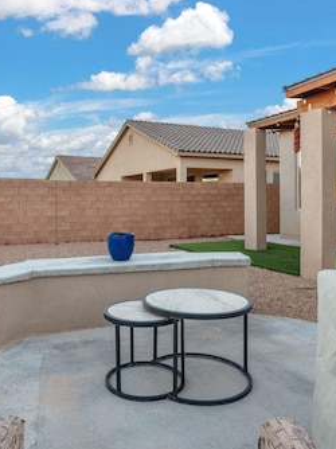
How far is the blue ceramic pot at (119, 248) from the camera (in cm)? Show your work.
Opposite edges: (120, 231), (120, 261)
True span ≈ 30.3 cm
Span in the image = 261 − 231 = 30 px
Focal length ≈ 450 px
Depth = focal length × true span ÷ span in the image = 450 × 30.3 ÷ 30 = 454.5 cm
